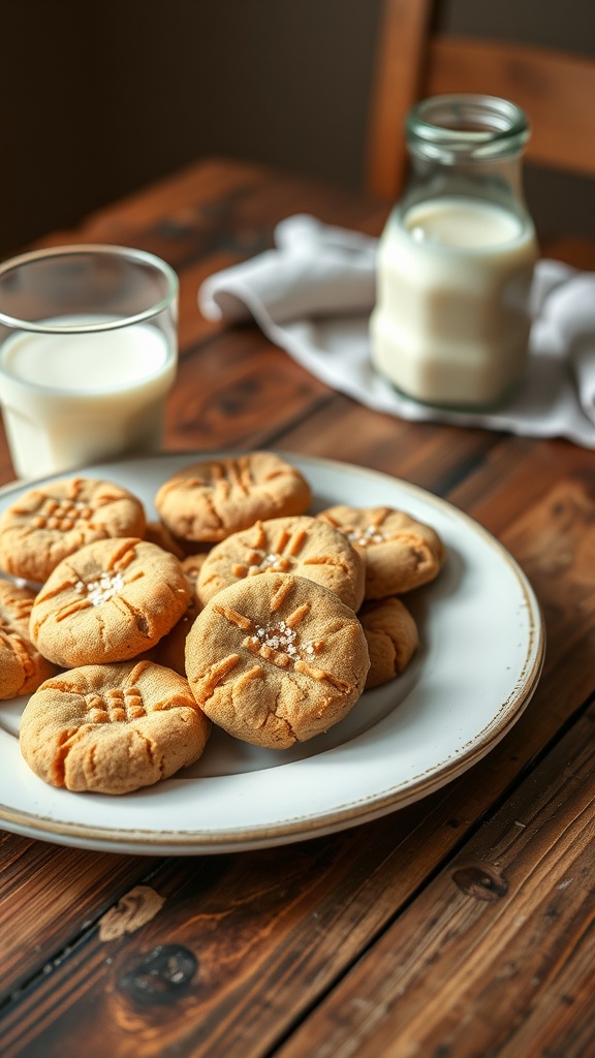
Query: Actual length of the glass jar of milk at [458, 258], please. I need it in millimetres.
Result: 140
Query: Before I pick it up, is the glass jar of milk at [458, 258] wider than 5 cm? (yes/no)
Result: Yes
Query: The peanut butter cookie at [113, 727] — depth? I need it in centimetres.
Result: 55.4
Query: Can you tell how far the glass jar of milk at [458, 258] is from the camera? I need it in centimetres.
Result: 73.9
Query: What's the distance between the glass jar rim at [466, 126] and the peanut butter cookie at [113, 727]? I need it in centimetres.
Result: 35.2
